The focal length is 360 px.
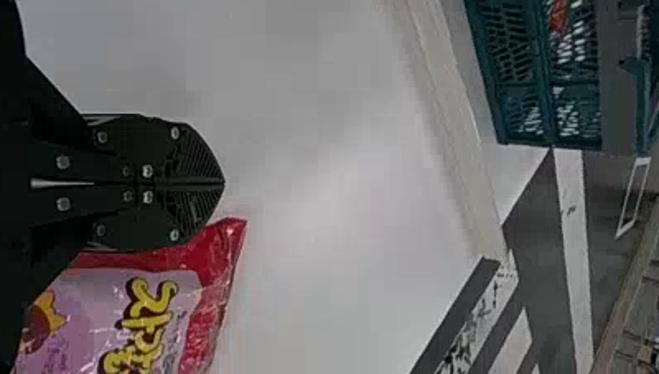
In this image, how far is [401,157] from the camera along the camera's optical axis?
37.0 centimetres

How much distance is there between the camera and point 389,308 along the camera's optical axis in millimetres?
402

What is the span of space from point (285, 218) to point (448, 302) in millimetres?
309

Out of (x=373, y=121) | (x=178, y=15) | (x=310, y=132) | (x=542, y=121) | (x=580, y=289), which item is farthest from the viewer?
(x=580, y=289)

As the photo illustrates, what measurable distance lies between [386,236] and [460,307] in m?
2.035

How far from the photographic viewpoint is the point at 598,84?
359 millimetres

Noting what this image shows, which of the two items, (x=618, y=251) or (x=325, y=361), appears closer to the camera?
(x=325, y=361)

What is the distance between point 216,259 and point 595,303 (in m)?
5.812

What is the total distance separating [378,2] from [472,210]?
283 mm

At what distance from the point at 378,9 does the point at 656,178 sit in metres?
7.818

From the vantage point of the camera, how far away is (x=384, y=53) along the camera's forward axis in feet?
1.079

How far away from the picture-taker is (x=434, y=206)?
0.424 meters

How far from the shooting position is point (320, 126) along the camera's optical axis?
29.6cm

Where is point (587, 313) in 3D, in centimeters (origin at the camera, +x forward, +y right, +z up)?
(443.5, 320.8, -158.1)

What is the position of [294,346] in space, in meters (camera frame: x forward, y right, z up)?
(0.320, -0.032, -0.142)

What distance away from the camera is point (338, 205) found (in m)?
0.325

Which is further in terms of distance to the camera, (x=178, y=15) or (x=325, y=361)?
(x=325, y=361)

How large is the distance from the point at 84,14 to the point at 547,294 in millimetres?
3855

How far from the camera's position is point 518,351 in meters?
2.970

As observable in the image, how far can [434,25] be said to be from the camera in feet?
1.060

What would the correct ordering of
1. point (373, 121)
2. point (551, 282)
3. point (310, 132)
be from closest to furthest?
point (310, 132) → point (373, 121) → point (551, 282)

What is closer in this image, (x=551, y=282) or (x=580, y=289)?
(x=551, y=282)

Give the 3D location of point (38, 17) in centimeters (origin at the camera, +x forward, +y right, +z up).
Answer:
(17.3, -14.3, 8.3)
